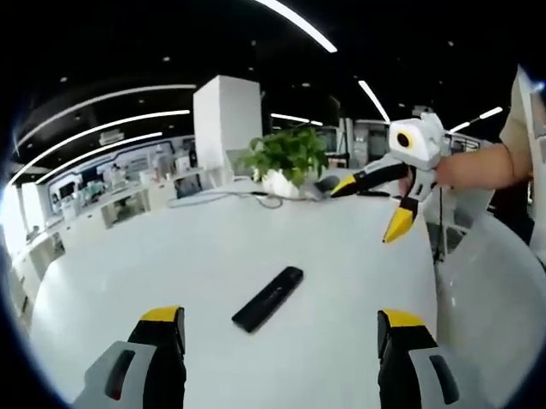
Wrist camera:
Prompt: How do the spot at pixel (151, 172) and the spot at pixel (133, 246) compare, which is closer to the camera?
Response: The spot at pixel (133, 246), it seems.

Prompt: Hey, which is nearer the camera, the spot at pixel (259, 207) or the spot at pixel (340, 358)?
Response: It's the spot at pixel (340, 358).

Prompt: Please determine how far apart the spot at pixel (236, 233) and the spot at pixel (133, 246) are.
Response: ~0.367 m

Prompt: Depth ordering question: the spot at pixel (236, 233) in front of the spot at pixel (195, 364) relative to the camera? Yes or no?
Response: No.

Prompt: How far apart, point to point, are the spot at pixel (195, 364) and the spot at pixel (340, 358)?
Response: It comes to 0.179 m.

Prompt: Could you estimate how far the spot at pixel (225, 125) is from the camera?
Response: Maybe 2.770 m.

